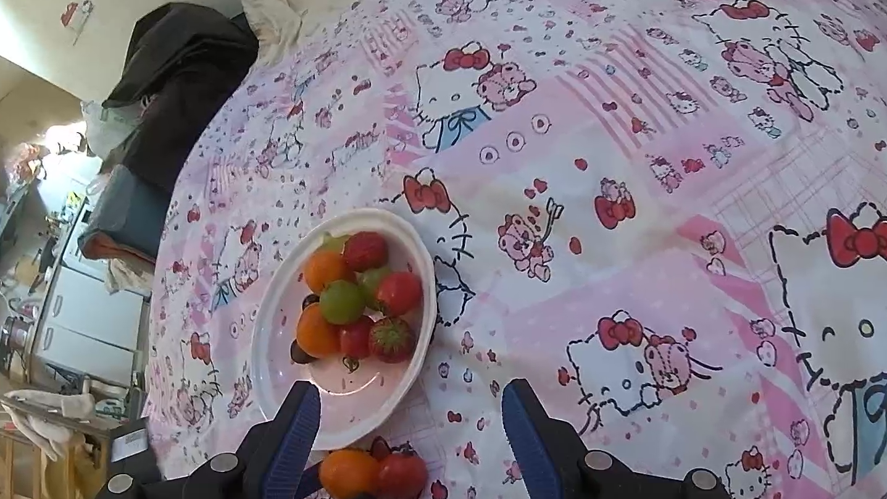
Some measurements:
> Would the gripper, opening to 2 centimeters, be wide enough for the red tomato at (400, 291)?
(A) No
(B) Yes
(A) No
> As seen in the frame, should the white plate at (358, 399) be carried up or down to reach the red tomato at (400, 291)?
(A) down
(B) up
(B) up
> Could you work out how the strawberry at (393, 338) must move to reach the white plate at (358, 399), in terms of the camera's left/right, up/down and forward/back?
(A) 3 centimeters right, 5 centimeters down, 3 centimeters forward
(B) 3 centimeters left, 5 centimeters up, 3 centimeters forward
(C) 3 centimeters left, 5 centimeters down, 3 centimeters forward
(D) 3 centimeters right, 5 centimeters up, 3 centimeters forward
(C) 3 centimeters left, 5 centimeters down, 3 centimeters forward
